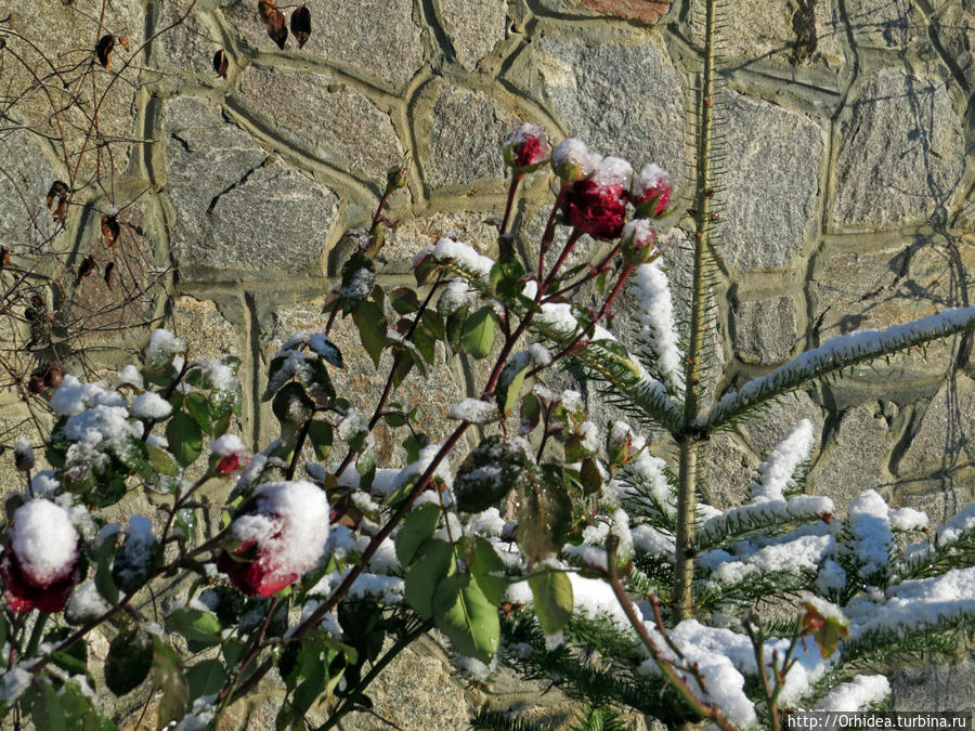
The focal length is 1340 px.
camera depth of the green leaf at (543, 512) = 0.90m
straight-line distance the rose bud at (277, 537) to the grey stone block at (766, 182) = 1.33m
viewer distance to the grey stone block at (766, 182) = 1.96m
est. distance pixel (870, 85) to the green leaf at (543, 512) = 1.34m
